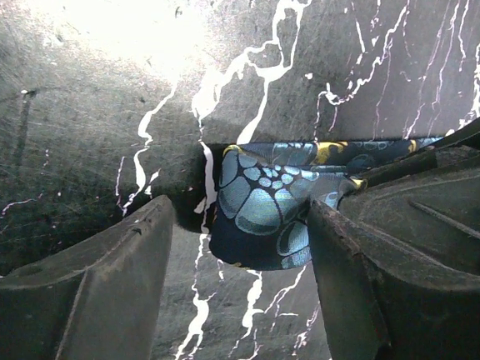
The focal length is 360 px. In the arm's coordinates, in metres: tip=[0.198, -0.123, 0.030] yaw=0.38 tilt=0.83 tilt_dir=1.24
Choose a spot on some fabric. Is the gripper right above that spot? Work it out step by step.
Fabric: at (276, 176)
Spot straight below the gripper: (238, 206)
Gap right in the image ≈ 0.011 m
Gap up in the image ≈ 0.013 m
Image right, in the arm's axes = (cos(yaw), sin(yaw)) = (cos(0.38), sin(0.38)) = (0.929, 0.371)
Image up, in the arm's axes = (-sin(yaw), cos(yaw)) = (-0.371, 0.929)
Move = gap right × image right + gap up × image up = 0.011 × (0.929, 0.371) + 0.013 × (-0.371, 0.929) = (0.005, 0.016) m
Goal = tip + move = (0.198, -0.123) + (0.005, 0.016) = (0.203, -0.107) m
Distance to move = √(0.005² + 0.016²) = 0.017 m
Lined up (within 0.02 m)? 0.017 < 0.02, so yes
